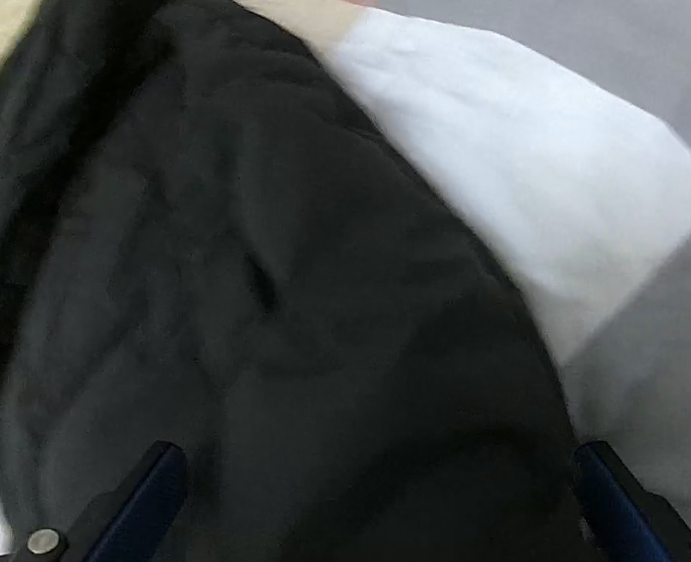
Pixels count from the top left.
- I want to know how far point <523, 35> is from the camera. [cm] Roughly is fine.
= 12
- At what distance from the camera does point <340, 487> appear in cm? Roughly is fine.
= 9
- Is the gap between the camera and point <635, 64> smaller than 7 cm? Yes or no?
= No.
